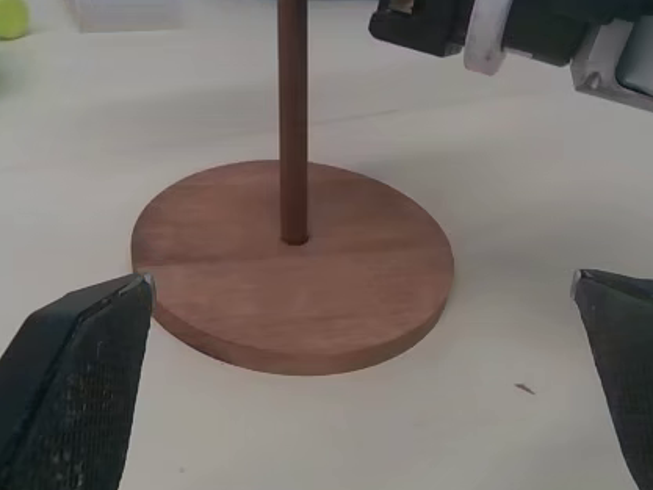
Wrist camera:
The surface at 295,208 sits 26.1 centimeters from the camera.
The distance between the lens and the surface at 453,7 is 19.3 centimeters.
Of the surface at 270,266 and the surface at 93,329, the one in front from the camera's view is the surface at 93,329.
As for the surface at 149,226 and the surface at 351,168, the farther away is the surface at 351,168.
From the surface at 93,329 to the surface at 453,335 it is 19.0 centimeters.
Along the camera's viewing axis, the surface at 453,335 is 24.7 centimeters out.
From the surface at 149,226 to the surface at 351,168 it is 12.7 centimeters.
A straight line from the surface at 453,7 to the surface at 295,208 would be 10.5 centimeters long.
